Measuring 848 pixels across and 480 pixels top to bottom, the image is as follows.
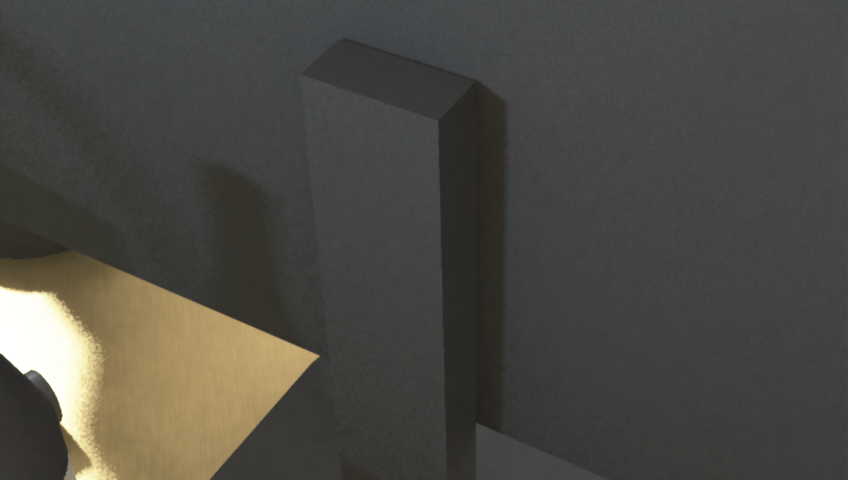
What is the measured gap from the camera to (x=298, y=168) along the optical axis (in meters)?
0.552

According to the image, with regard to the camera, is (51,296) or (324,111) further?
(51,296)

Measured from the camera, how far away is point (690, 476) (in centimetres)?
53.9

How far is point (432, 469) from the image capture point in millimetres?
582

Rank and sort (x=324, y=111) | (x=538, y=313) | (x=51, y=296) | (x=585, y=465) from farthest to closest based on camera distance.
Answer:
(x=51, y=296) → (x=585, y=465) → (x=538, y=313) → (x=324, y=111)

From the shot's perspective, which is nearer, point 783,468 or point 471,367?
point 783,468

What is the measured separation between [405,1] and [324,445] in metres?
0.302

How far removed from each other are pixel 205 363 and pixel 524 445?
184 millimetres

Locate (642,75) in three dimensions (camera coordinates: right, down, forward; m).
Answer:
(0.068, -0.051, 0.435)

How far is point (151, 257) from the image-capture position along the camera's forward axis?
648mm

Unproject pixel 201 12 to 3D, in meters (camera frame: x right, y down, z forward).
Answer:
(-0.084, -0.086, 0.526)

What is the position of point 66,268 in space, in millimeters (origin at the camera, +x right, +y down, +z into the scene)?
(-211, 17, 822)

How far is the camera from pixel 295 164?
55.1cm

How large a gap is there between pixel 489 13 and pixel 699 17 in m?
0.073

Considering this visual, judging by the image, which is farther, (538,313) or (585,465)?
(585,465)

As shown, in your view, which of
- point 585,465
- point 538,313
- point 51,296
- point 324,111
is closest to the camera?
point 324,111

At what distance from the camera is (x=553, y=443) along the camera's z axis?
1.877ft

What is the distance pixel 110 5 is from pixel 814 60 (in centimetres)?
28.4

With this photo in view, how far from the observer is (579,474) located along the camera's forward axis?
2.248 ft

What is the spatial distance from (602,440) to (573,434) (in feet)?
0.043

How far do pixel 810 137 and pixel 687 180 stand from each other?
0.156ft

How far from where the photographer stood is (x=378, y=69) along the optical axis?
478mm

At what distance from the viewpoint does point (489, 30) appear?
0.457m
